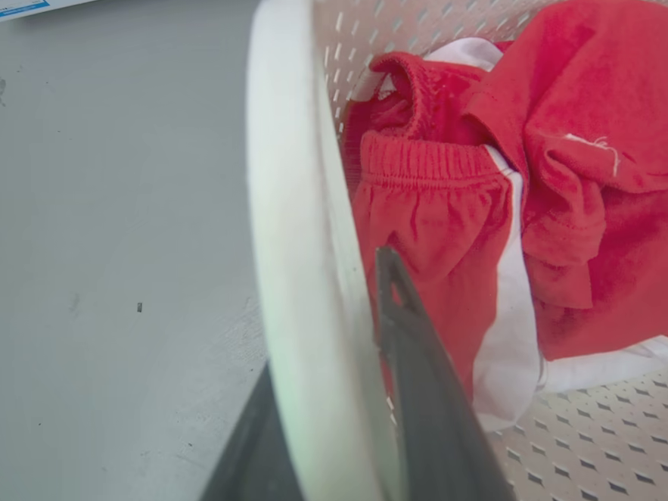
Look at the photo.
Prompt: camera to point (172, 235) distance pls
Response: The camera's distance to point (172, 235) comes out to 45 cm.

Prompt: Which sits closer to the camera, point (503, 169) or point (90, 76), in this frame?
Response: In the depth comparison of point (503, 169) and point (90, 76), the closer one is point (503, 169).

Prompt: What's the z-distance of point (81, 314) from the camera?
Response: The depth of point (81, 314) is 44 cm.

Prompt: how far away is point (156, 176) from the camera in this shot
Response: The camera depth at point (156, 176) is 46 cm.

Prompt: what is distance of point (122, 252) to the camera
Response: Point (122, 252) has a depth from the camera of 45 cm.

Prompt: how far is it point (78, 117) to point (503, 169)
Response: A straight line from point (78, 117) to point (503, 169) would be 52 cm long.

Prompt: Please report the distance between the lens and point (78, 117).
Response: The z-distance from the camera to point (78, 117) is 47 cm.

